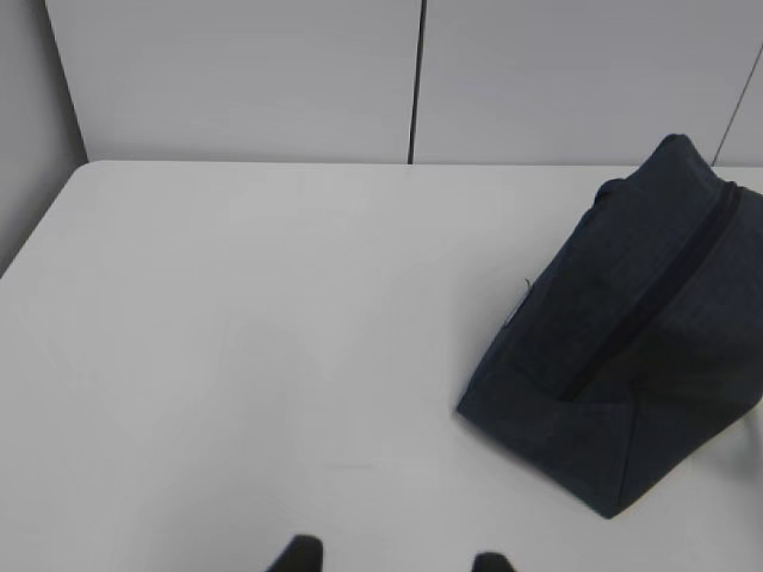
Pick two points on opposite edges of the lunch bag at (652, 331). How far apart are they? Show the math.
Real size ≈ 22.5 cm
Endpoints: (550, 477), (752, 191)
Size in pixels = sqrt((752 - 550)^2 + (477 - 191)^2) = 350 px
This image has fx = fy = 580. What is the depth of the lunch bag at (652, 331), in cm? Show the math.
Distance = focal length * real size / size in pixels = 580 * 22.5 / 350 = 37.3 cm
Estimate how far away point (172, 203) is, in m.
0.685
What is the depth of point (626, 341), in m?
0.343
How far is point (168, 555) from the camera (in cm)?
36.8
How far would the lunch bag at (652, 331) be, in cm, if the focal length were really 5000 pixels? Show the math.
Distance = focal length * real size / size in pixels = 5000 * 22.5 / 350 = 321.4 cm
